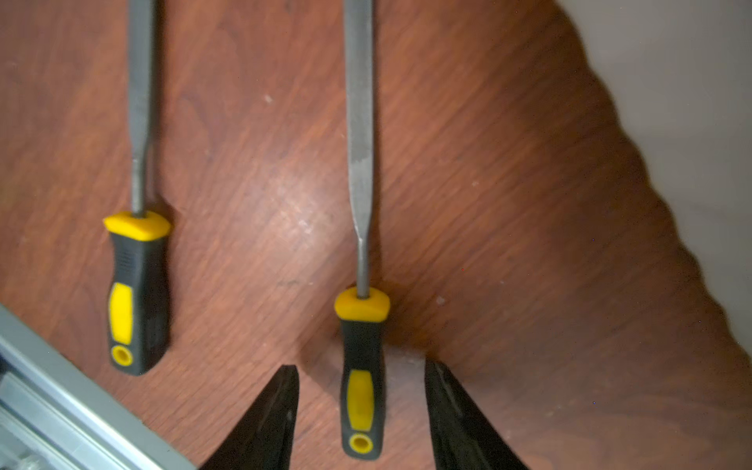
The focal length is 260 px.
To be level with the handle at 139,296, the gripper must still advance 0.3 in.
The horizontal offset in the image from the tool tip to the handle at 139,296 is 3.1 in left.
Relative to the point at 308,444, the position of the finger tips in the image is higher.
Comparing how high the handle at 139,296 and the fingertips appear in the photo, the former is higher.
